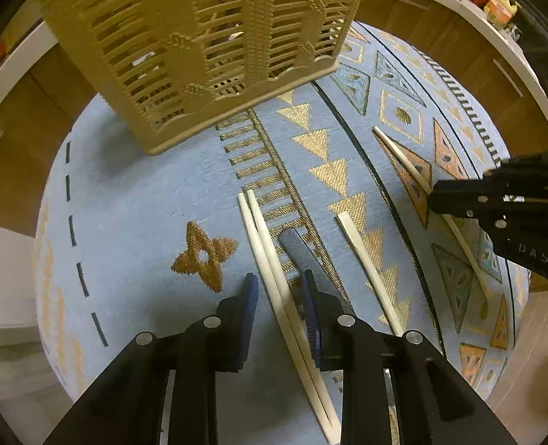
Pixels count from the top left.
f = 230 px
Of the slatted basket seen at (207, 55) and the paired chopsticks seen at (271, 270), the one nearer the lens is the slatted basket.
The cloth-covered table seen at (134, 208) has a depth from the camera of 13.3 cm.
Ranking the point at (190, 335) and the dark utensil handle seen at (299, 252) by depth, the farther comes out as the dark utensil handle seen at (299, 252).
